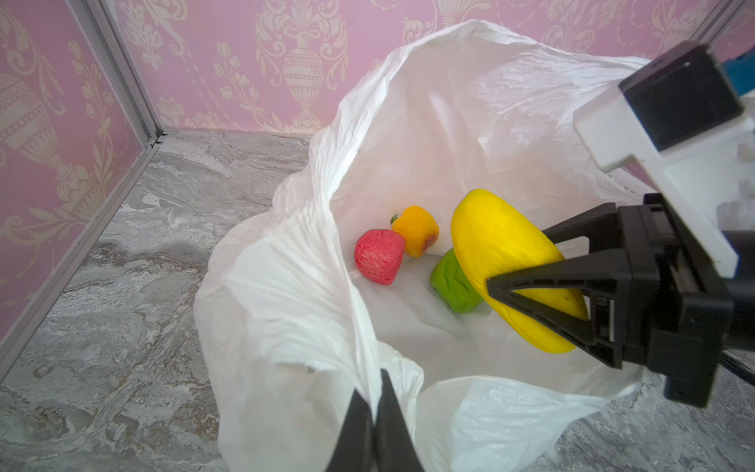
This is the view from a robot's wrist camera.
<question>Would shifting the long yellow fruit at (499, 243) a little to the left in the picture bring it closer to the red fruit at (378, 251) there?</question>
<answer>Yes.</answer>
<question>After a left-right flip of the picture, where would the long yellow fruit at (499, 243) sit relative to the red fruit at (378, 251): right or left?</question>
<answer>Left.</answer>
